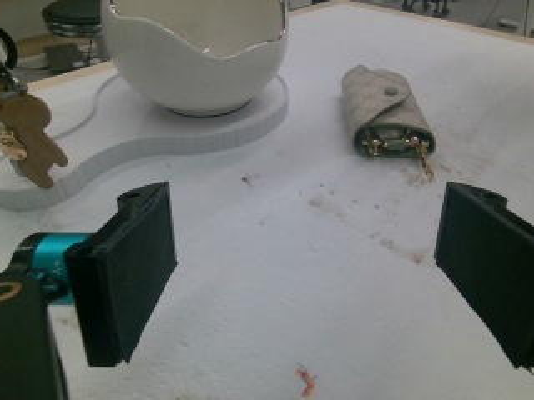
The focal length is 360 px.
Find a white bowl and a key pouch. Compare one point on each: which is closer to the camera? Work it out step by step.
White bowl: at (201, 59), depth ≈ 22.8 cm
Key pouch: at (382, 112), depth ≈ 26.7 cm
Compare the depths: 22.8 < 26.7
Answer: white bowl
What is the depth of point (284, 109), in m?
0.317
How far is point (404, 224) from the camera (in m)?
0.219
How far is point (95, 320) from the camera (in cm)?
7.0
